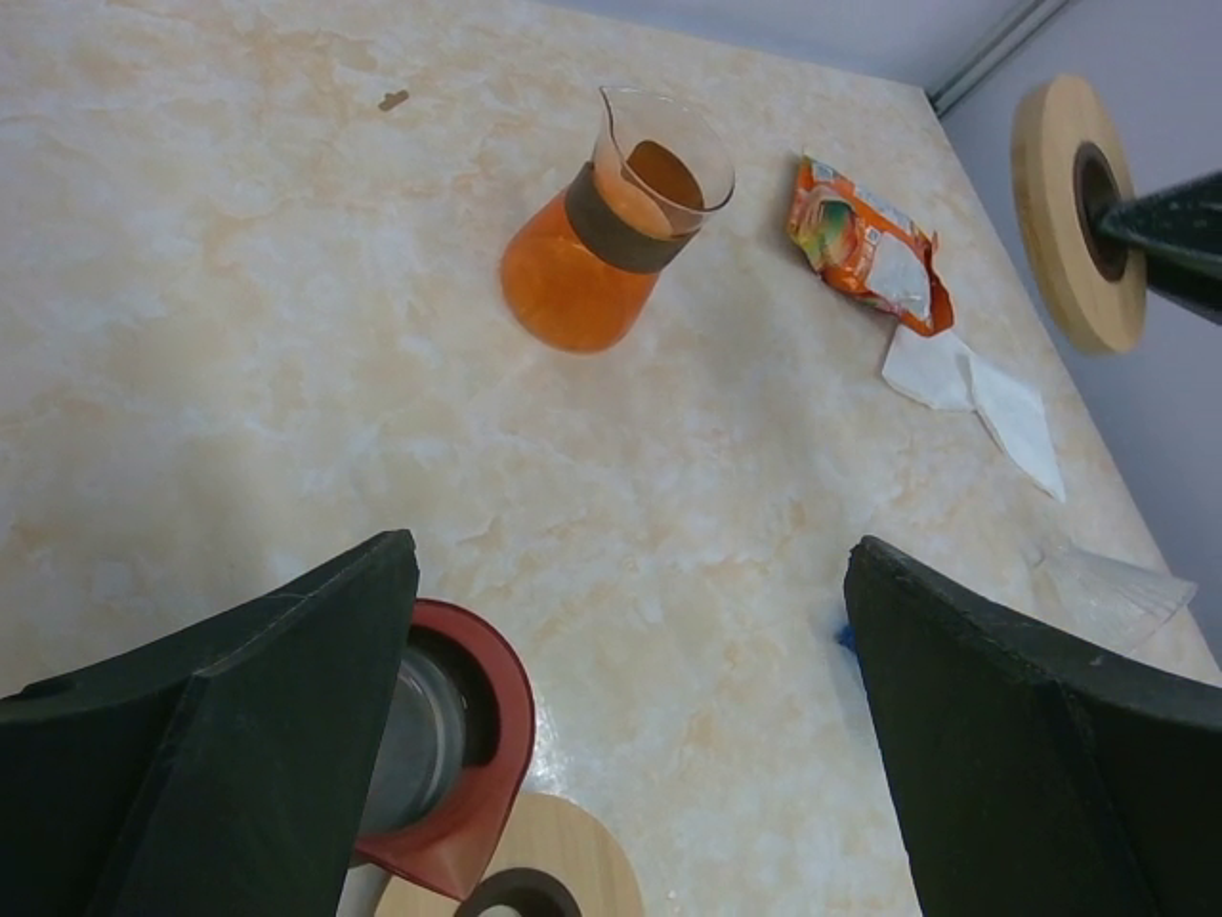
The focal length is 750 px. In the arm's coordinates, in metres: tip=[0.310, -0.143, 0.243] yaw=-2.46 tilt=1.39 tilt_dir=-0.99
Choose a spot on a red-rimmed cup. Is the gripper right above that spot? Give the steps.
Red-rimmed cup: at (459, 736)
Where the gripper would land: (389, 718)
Error right in the image ≈ 0.014 m
Error up in the image ≈ -0.014 m
Image right, in the arm's axes = (cos(yaw), sin(yaw)) = (cos(-2.46), sin(-2.46)) = (-0.777, -0.630)
Image up, in the arm's axes = (-sin(yaw), cos(yaw)) = (0.630, -0.777)
Move = error right × image right + error up × image up = 0.014 × (-0.777, -0.630) + (-0.014) × (0.630, -0.777) = (-0.020, 0.002) m
New position = tip + move = (0.310, -0.143) + (-0.020, 0.002) = (0.290, -0.141) m
Length of the move = √((-0.020)² + 0.002²) = 0.02010 m
Lined up (within 0.02 m)? 0.02010 ≥ 0.02, so no
